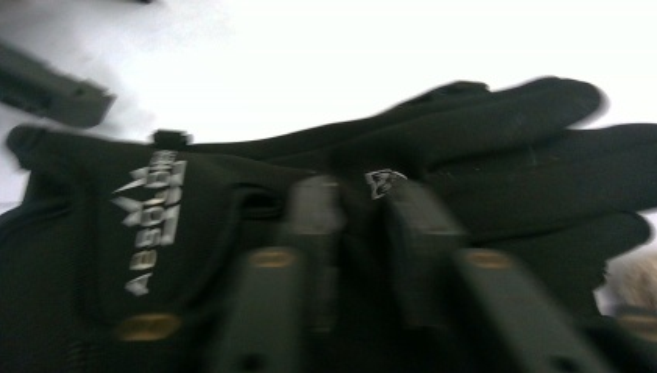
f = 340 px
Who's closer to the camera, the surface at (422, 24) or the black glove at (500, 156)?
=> It's the black glove at (500, 156).
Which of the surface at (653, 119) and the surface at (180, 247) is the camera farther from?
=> The surface at (653, 119) is the more distant one.
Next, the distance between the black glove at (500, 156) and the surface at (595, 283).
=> Just about 5.1 cm.
